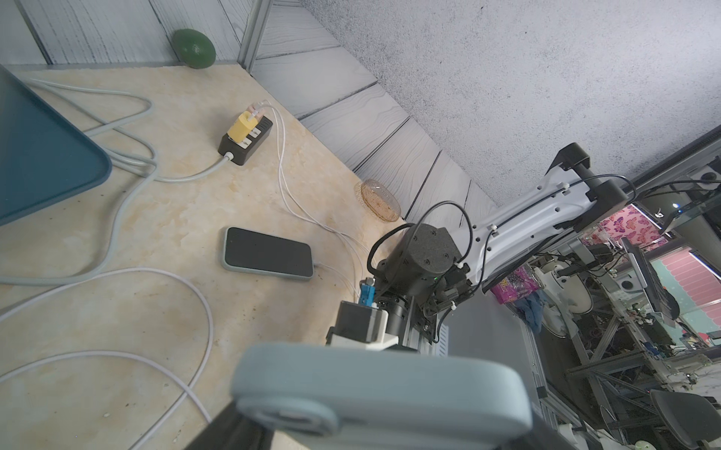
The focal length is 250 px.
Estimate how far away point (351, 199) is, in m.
0.666
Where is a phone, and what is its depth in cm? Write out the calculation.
Pixel: (259, 254)
Edge pixels: (222, 247), (312, 260)
Size in the image = √((312 - 222)² + (260 - 247)²) = 91 px
Real size ≈ 14.5 cm
Distance = focal length × real size / size in the image = 250 × 14.5 / 91 = 39.8 cm
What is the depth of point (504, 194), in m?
0.892
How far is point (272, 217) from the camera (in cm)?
47.0
